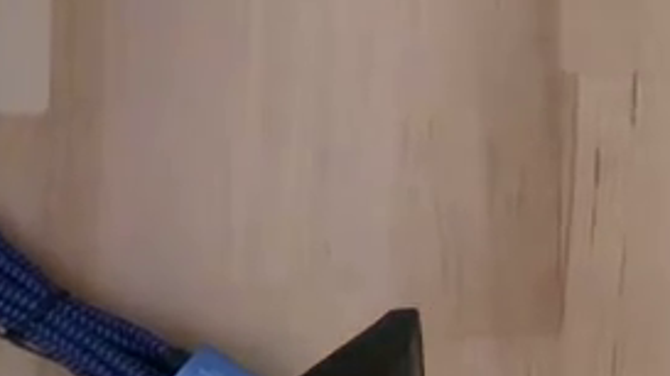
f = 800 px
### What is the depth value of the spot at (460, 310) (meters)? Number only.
0.213

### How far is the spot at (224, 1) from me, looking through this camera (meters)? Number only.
0.230

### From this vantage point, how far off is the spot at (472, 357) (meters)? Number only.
0.211

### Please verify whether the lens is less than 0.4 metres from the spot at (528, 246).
yes

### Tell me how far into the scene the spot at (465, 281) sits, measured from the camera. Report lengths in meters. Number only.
0.213

